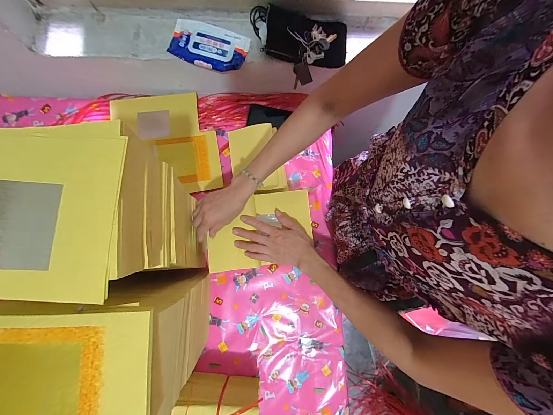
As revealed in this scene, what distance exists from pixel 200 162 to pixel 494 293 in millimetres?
613

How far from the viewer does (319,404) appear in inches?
21.87

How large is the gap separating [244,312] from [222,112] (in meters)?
0.538

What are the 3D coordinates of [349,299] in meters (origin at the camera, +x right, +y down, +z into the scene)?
(0.120, 0.150, 0.386)

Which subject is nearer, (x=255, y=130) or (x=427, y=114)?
(x=427, y=114)

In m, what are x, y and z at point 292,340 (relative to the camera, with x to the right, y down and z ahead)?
(0.038, 0.327, 0.580)

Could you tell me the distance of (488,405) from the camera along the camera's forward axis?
9.37 inches

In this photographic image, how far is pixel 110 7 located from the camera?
53.6 centimetres

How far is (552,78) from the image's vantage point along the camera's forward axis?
147 mm

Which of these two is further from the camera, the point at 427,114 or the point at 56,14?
the point at 56,14

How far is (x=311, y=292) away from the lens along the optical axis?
607 millimetres

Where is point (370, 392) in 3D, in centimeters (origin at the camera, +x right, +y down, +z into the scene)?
(47.9, 94.3, 120.8)

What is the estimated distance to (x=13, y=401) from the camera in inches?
9.95

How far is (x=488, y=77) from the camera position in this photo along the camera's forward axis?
182 mm

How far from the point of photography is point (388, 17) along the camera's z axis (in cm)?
55.5

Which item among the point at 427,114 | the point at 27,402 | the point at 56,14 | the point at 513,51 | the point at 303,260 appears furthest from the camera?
the point at 56,14

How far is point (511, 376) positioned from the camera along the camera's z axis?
0.680ft

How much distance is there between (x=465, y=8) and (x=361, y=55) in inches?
5.40

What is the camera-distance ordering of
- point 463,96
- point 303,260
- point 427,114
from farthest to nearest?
point 303,260, point 427,114, point 463,96

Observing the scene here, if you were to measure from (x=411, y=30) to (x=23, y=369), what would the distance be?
54.6 centimetres

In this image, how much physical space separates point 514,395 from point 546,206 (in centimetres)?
17.9

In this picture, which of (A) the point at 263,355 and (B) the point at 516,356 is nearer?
(B) the point at 516,356

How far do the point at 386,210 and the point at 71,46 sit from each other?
29.72 inches
